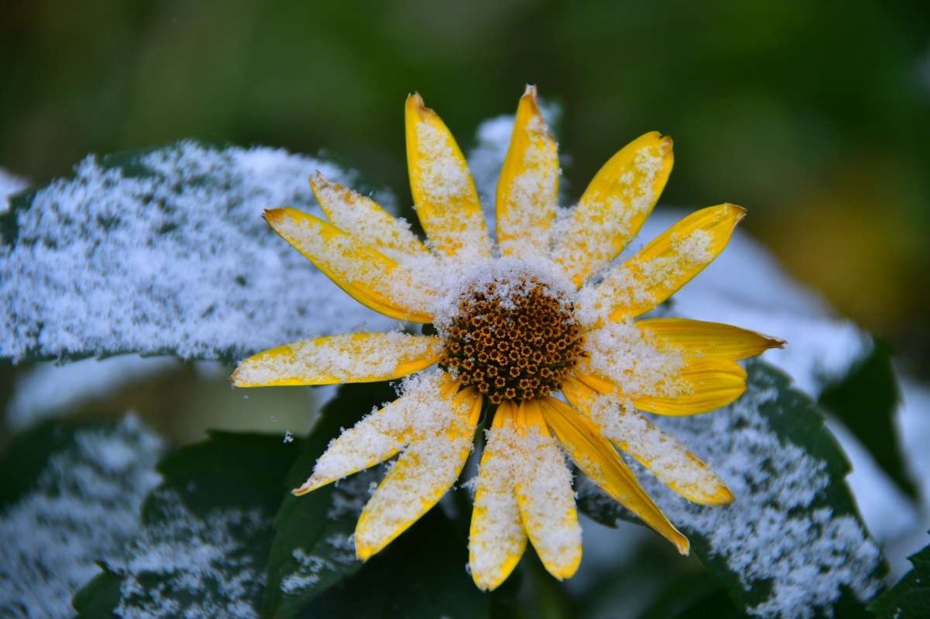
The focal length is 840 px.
Exceeds 5 centimetres in width: the yellow flower? (Y/N) -> Y
Guess how far the yellow petal at (340,359) is from the lens. -> about 10.8 centimetres
What's the span of the yellow petal at (340,359) along its longest direction? -> about 2.7 centimetres
